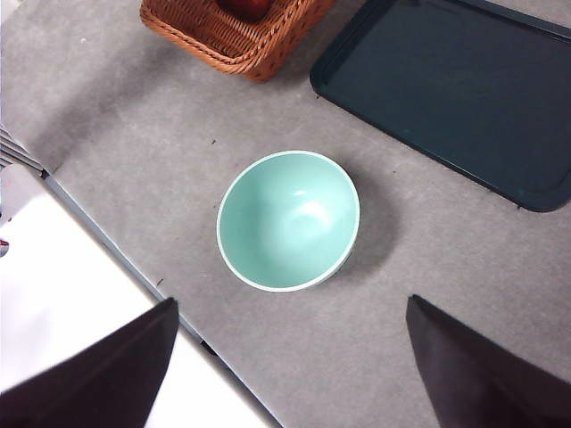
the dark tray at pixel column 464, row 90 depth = 36.9 centimeters
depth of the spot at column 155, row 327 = 10.4 centimeters
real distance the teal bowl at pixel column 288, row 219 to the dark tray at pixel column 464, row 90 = 20.0 centimeters
